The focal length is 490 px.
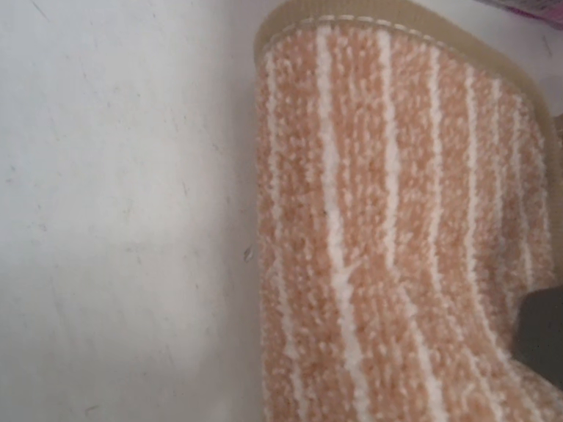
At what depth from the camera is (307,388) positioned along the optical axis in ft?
0.34

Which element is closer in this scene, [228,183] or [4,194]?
[4,194]

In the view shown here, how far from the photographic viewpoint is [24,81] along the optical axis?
116 mm

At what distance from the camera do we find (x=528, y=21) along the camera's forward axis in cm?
20.7

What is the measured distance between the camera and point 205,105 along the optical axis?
0.443ft

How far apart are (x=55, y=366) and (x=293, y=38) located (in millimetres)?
87

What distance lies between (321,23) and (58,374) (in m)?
0.09

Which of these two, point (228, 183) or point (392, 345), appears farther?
point (228, 183)

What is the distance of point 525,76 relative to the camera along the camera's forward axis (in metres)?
0.14

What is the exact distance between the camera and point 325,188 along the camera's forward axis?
0.11m

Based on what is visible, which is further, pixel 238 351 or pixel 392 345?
pixel 238 351

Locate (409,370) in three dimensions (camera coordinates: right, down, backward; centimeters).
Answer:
(2.7, 3.1, -10.3)

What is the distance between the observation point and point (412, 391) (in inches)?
3.99

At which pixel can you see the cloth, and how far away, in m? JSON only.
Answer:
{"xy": [388, 271], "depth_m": 0.111}

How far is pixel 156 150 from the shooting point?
0.13m

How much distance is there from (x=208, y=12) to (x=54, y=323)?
87mm

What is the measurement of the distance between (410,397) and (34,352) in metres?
0.08

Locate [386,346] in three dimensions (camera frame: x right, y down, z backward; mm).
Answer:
(22, 27, -104)
